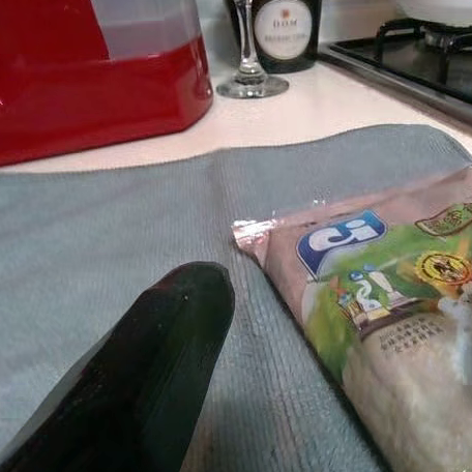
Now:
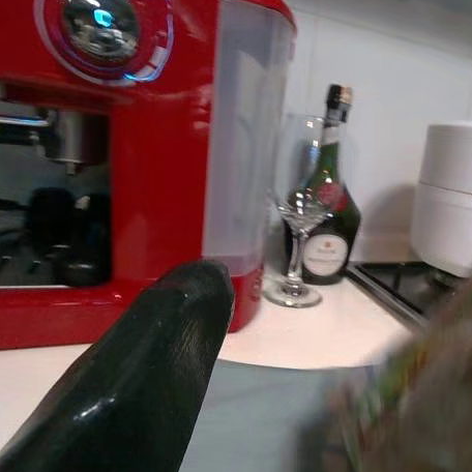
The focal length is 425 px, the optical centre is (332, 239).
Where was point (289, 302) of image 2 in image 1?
[247, 93]
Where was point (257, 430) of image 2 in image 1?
[205, 221]
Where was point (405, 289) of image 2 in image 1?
[390, 60]
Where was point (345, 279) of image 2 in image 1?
[318, 64]
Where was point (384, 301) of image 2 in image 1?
[368, 77]
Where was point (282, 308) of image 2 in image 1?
[239, 101]
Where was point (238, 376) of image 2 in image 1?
[184, 172]
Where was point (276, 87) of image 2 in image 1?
out of view
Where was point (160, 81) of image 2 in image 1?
out of view
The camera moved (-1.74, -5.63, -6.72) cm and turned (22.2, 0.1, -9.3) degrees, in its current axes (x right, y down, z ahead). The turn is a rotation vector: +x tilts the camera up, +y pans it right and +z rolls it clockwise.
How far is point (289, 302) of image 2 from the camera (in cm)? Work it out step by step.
Match in image 1: (247, 93)
Lens distortion: small
With the camera's turn undone = (247, 93) rotated by (-22.2, -0.1, 9.3) degrees = (261, 251)
Disparity in y = 251 - 302 = -51 px
Pixels from centre = 251 - 239 = 12 px
Depth = (focal length · move down - pixels from centre · move ahead) / disparity = (425 · (-5.63) - 12 · (-6.72)) / (-51) = (-2392.75 - (-80.64)) / (-51) = -2312.11 / (-51) = 45.3 cm
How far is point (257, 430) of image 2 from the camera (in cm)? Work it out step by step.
Match in image 1: (205, 221)
Lens distortion: small
With the camera's turn undone = (205, 221) rotated by (-22.2, -0.1, 9.3) degrees = (189, 369)
Disparity in x = 189 - 257 = -68 px
Pixels from centre = 189 - 332 = -143 px
Depth = (focal length · move right - pixels from centre · move ahead) / disparity = (425 · (-1.74) - (-143) · (-6.72)) / (-68) = (-739.5 - 960.96) / (-68) = -1700.46 / (-68) = 25.0 cm
